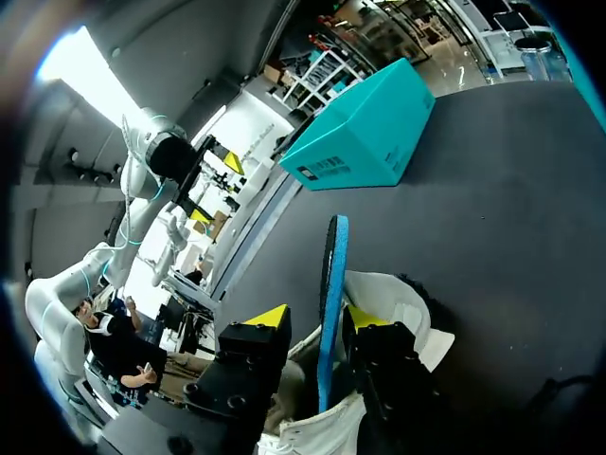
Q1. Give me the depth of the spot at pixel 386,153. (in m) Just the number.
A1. 0.295

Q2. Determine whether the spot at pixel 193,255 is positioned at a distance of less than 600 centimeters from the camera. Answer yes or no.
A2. yes

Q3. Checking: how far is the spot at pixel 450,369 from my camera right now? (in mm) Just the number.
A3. 116

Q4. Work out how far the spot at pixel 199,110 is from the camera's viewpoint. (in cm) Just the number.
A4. 336.5

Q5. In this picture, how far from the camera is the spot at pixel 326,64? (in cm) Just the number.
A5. 241.3

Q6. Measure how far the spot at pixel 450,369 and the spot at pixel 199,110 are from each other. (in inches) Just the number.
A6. 207.2

